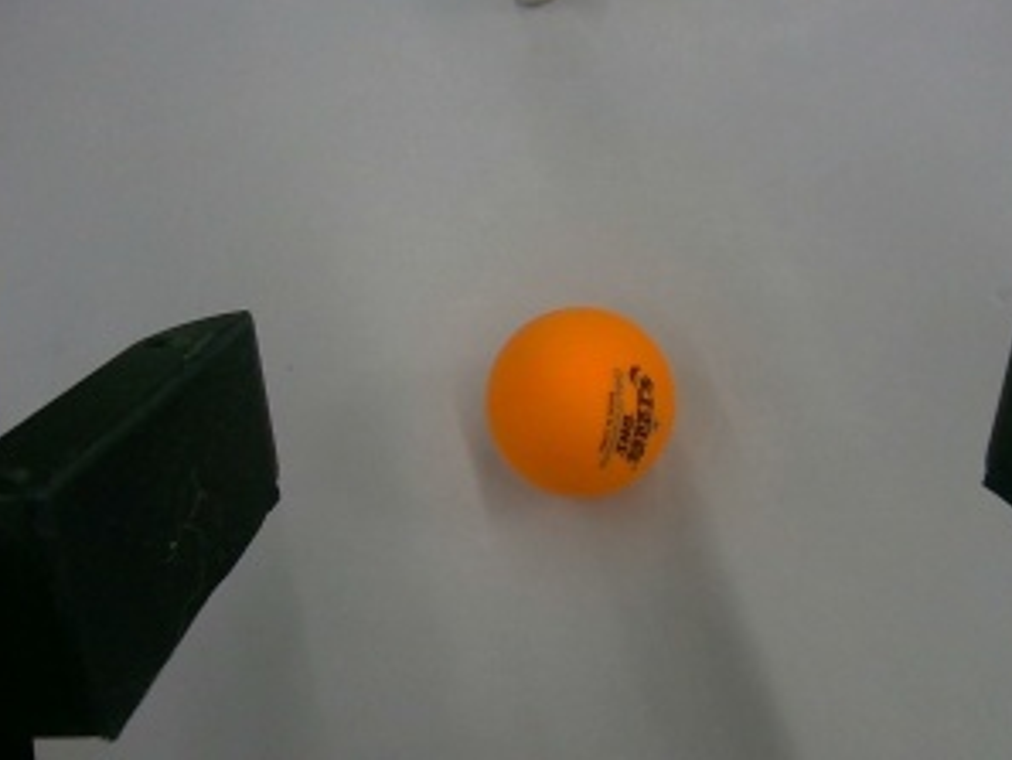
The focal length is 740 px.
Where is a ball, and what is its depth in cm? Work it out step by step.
Pixel: (584, 400)
Opposite edges: (485, 402), (672, 402)
Apparent size = 672 - 485 = 187 px
Real size ≈ 3.8 cm
Depth = focal length * real size / apparent size = 740 * 3.8 / 187 = 15.0 cm
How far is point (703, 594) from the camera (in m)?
0.166
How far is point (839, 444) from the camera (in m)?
0.178
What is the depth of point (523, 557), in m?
0.167
